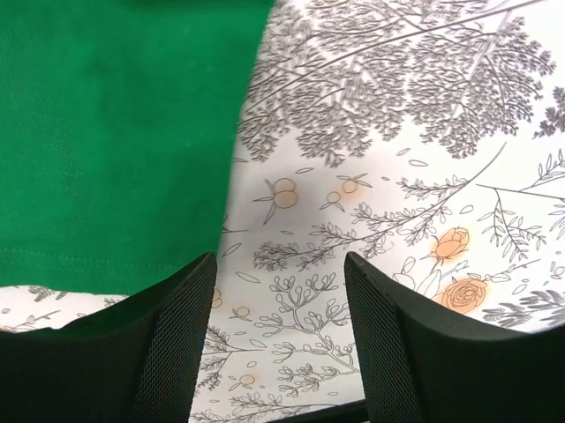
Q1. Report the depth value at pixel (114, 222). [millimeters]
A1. 157mm

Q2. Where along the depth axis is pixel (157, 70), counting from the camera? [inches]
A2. 5.1in

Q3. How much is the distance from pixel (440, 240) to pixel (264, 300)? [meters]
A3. 0.097m

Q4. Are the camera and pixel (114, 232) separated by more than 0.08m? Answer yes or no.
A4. Yes

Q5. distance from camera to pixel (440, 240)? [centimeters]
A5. 17.9cm

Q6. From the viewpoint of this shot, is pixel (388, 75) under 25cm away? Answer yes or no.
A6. Yes

